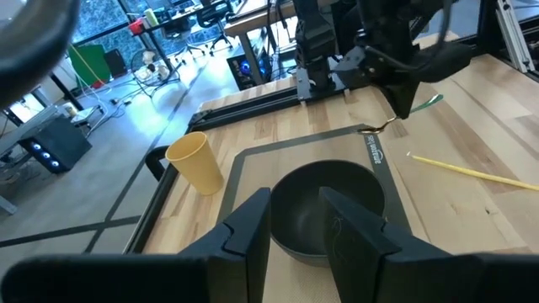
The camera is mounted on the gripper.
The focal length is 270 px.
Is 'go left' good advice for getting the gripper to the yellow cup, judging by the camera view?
yes
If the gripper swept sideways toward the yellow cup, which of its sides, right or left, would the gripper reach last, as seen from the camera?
left
